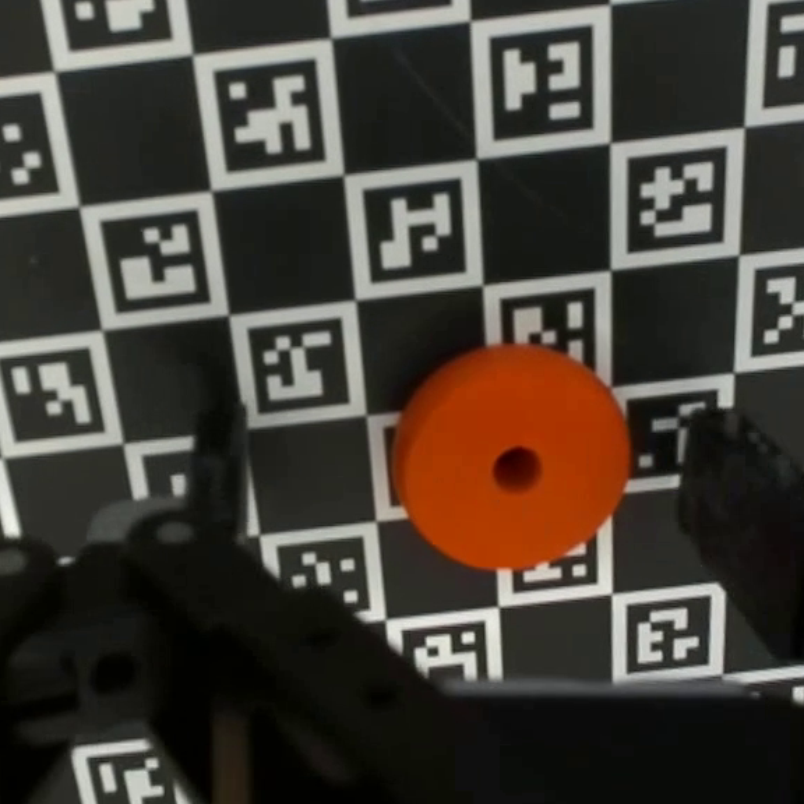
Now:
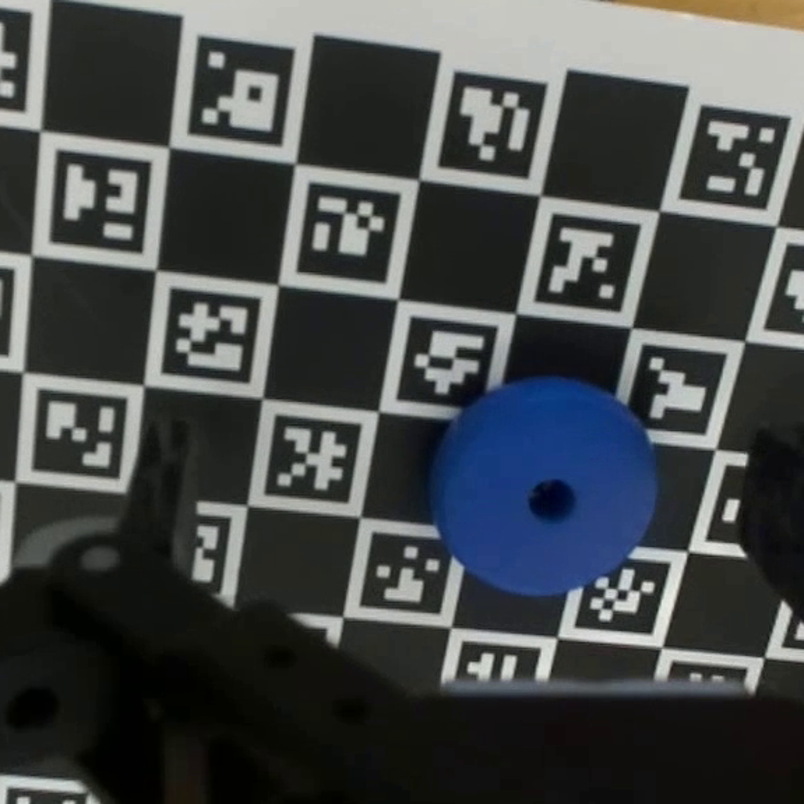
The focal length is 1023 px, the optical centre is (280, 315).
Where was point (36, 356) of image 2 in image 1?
[494, 265]
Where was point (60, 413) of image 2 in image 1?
[526, 320]
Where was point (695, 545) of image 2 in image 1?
out of view
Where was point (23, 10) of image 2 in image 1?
out of view
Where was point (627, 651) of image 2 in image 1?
out of view
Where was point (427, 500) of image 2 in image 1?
out of view
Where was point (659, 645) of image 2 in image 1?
out of view
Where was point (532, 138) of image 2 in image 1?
out of view
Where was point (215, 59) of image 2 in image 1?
out of view
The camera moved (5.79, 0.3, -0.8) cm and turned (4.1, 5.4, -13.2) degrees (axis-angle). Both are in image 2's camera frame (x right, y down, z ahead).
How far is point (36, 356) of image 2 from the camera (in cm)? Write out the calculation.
Same point in image 1: (494, 265)
Lens distortion: small
With the camera's turn undone = (494, 265) rotated by (-4.1, -5.4, 13.2) degrees = (393, 376)
Parallax in x = 393 - 36 = 357 px
Pixels from centre = 393 - 280 = 113 px
Depth = (focal length * move right - pixels from centre * move ahead) / parallax = (1023 * 5.79 - 113 * (-0.8)) / 357 = (5923.17 - (-90.4)) / 357 = 6013.57 / 357 = 16.8 cm
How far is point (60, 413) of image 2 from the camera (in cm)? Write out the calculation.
Same point in image 1: (526, 320)
Lens distortion: small
With the camera's turn undone = (526, 320) rotated by (-4.1, -5.4, 13.2) degrees = (412, 436)
Parallax in x = 412 - 60 = 352 px
Pixels from centre = 412 - 280 = 132 px
Depth = (focal length * move right - pixels from centre * move ahead) / parallax = (1023 * 5.79 - 132 * (-0.8)) / 352 = (5923.17 - (-105.6)) / 352 = 6028.77 / 352 = 17.1 cm
